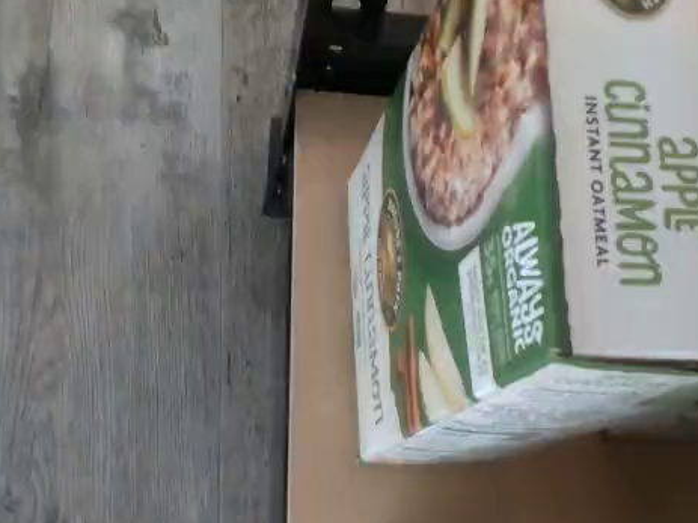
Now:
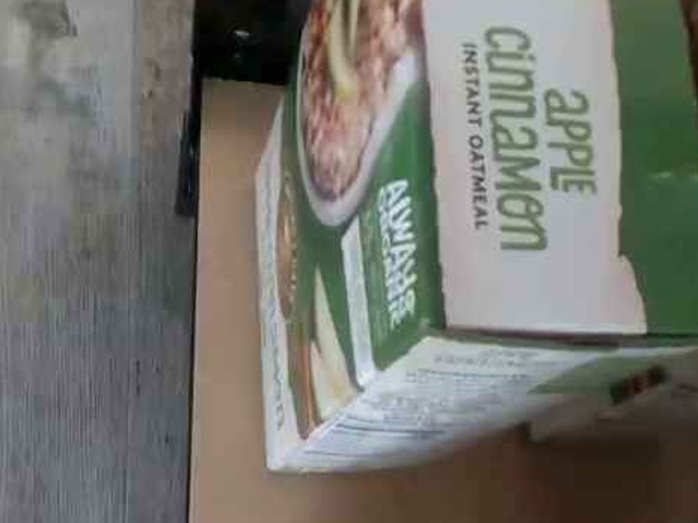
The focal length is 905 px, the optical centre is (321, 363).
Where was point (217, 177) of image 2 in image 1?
[310, 184]
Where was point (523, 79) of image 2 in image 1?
[639, 127]
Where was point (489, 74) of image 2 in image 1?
[608, 124]
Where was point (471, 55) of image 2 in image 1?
[592, 106]
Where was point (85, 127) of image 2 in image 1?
[178, 132]
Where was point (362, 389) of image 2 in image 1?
[477, 401]
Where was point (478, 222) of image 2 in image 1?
[599, 259]
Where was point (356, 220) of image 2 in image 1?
[476, 250]
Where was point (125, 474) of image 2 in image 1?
[219, 461]
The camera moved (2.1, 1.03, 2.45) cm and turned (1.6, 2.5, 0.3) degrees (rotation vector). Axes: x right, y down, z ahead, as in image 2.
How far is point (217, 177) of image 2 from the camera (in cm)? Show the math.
Match in image 1: (310, 184)
Lens distortion: small
Corrected for the turn = (310, 184) rotated by (-1.6, -2.5, -0.3) degrees = (270, 210)
Shift in x = 270 - 217 = 53 px
Pixels from centre = 270 - 321 = -51 px
Depth = (focal length * move right - pixels from centre * move ahead) / shift = (905 * 2.1 - (-51) * 2.45) / 53 = (1900.5 - (-124.95)) / 53 = 2025.45 / 53 = 38.2 cm
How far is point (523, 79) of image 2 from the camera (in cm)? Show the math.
Match in image 1: (639, 127)
Lens distortion: small
Corrected for the turn = (639, 127) rotated by (-1.6, -2.5, -0.3) degrees = (592, 155)
Shift in y = 155 - 79 = 76 px
Pixels from centre = 155 - 363 = -208 px
Depth = (focal length * move down - pixels from centre * move ahead) / shift = (905 * 1.03 - (-208) * 2.45) / 76 = (932.15 - (-509.6)) / 76 = 1441.75 / 76 = 19.0 cm
